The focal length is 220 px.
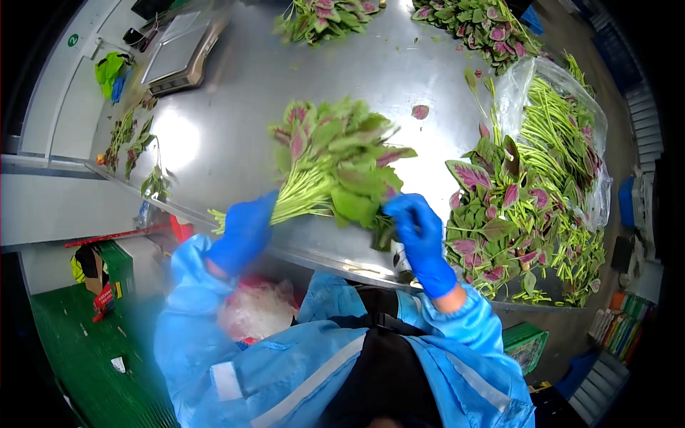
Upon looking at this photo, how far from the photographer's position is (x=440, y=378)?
0.586 feet

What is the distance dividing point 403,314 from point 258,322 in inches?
34.81

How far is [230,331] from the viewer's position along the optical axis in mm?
989

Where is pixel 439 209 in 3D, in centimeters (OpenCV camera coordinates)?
(25.9, 0.2, 50.4)

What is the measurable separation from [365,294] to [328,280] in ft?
0.488

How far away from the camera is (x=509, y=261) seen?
0.454 metres

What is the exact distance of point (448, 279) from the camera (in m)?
0.291

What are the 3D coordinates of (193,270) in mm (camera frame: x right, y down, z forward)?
(-209, 91, 268)

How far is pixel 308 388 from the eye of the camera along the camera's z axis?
0.167 m

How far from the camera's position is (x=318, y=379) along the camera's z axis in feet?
0.582

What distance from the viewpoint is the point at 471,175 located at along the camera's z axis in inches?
18.54

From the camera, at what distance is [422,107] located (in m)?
0.500

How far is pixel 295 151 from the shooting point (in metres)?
0.412

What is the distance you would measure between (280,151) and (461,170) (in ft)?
1.479

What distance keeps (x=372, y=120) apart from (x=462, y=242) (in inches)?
13.75

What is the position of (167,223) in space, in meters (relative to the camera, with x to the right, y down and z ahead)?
(-1.162, 0.099, 1.206)

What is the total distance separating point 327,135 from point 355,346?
344 millimetres
